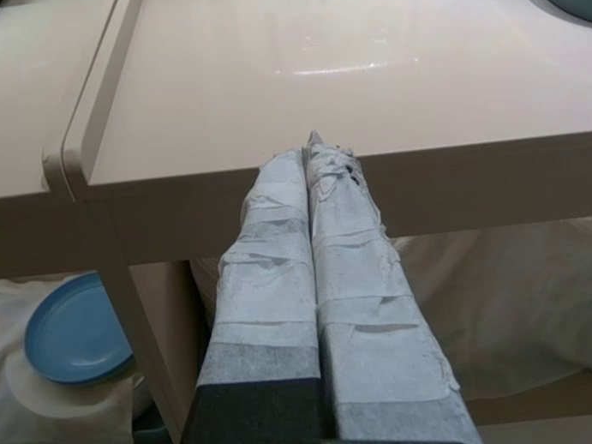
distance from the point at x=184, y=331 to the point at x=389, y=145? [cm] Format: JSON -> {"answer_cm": 41.4}
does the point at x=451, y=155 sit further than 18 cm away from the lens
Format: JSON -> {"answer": true}
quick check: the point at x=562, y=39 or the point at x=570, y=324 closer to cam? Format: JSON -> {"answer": "point at x=562, y=39"}
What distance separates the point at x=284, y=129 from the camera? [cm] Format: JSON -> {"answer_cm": 44.3}
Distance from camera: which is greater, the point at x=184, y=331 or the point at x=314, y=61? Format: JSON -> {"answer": "point at x=184, y=331"}
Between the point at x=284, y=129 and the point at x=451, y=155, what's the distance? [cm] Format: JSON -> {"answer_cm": 13.1}
